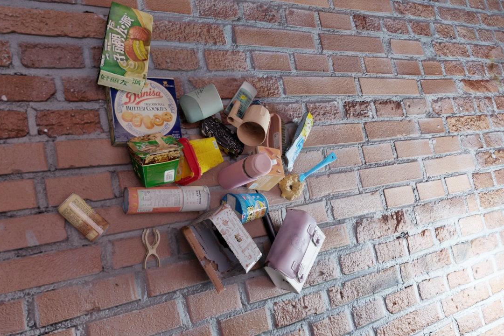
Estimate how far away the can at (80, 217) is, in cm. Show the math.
Opposite edges: (65, 199), (102, 235)
Real span ≈ 12.0 cm
Span in the image = √((102 - 65)² + (235 - 199)²) = 52 px
Focal length ≈ 430 px
Depth = focal length · real span / span in the image = 430 · 12.0 / 52 = 99.2 cm
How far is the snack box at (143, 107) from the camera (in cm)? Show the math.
Opposite edges: (107, 114), (177, 106)
Real span ≈ 18.8 cm
Span in the image = √((177 - 107)² + (114 - 106)²) = 70 px
Depth = focal length · real span / span in the image = 430 · 18.8 / 70 = 115.5 cm
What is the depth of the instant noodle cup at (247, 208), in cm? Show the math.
Opposite edges: (220, 203), (268, 203)
Real span ≈ 13.4 cm
Span in the image = 268 - 220 = 48 px
Depth = focal length · real span / span in the image = 430 · 13.4 / 48 = 120.0 cm
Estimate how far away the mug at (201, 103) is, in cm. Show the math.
Opposite edges: (182, 111), (219, 95)
Real span ≈ 11.3 cm
Span in the image = √((219 - 182)² + (111 - 95)²) = 40 px
Depth = focal length · real span / span in the image = 430 · 11.3 / 40 = 121.5 cm
